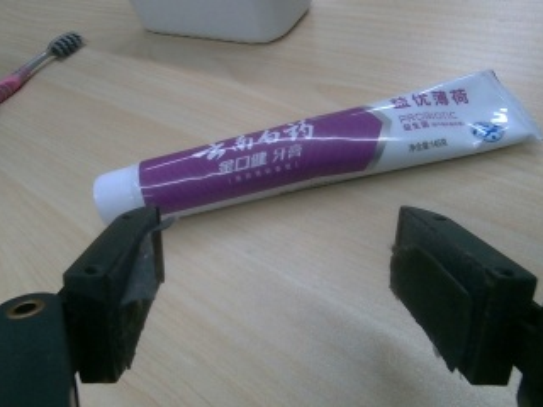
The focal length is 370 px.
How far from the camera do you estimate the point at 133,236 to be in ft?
0.255

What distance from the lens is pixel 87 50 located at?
1.036 feet

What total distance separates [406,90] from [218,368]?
0.173m

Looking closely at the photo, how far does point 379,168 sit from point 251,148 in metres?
0.058

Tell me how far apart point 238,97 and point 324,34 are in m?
0.080

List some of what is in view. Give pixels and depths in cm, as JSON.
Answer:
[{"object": "toothbrush", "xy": [12, 77], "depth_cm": 29.2}]

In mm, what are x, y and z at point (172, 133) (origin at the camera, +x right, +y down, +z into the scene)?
(-62, -44, 225)

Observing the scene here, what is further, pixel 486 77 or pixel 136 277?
pixel 486 77

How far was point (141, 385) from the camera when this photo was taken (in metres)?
0.138

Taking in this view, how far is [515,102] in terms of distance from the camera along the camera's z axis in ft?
0.572

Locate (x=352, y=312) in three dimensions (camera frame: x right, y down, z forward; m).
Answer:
(0.030, 0.041, 0.142)

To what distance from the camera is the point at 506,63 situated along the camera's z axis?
0.209 m

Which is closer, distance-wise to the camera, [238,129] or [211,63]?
[238,129]

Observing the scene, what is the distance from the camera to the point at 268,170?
0.162 m

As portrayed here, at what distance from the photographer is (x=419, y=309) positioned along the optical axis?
9.0 cm

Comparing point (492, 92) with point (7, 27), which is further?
point (7, 27)

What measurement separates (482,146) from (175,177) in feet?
0.441

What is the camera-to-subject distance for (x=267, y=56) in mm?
255
